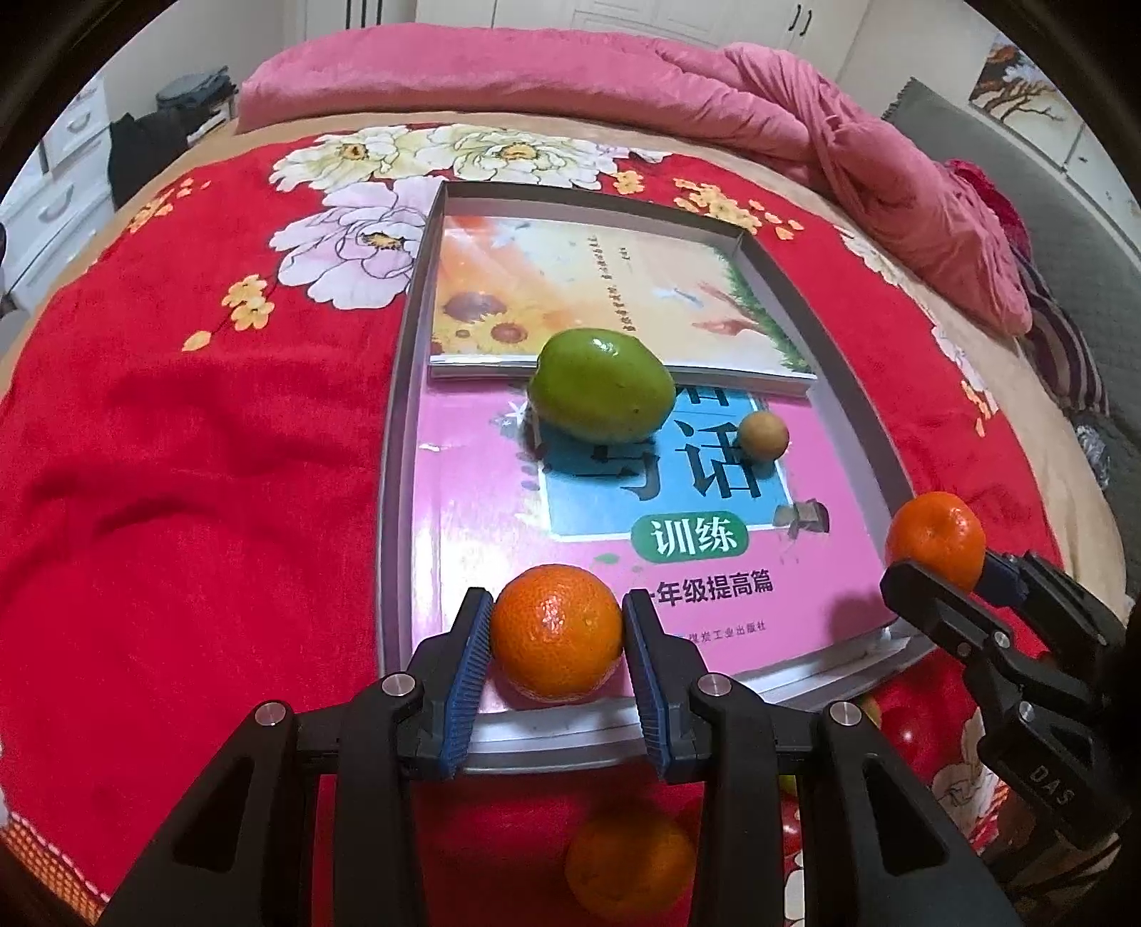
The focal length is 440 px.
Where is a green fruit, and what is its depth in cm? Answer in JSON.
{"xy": [600, 384], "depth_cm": 14.6}
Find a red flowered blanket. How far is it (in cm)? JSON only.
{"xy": [192, 410], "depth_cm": 14.3}
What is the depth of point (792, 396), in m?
0.221
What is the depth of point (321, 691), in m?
0.114
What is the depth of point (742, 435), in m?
0.181
